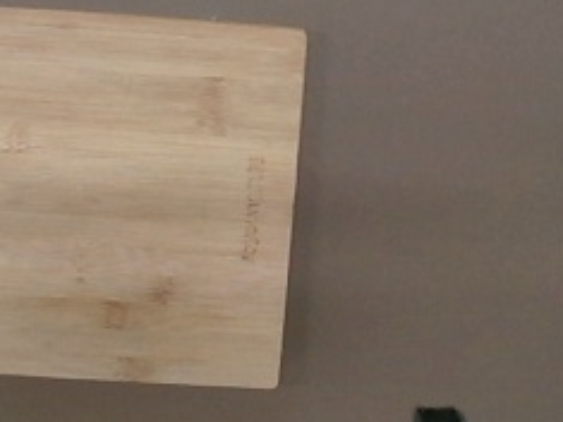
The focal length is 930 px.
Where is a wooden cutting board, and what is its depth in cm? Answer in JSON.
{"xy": [113, 149], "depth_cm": 59.0}
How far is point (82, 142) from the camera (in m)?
0.59
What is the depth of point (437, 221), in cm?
61.4
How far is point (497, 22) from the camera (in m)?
0.60
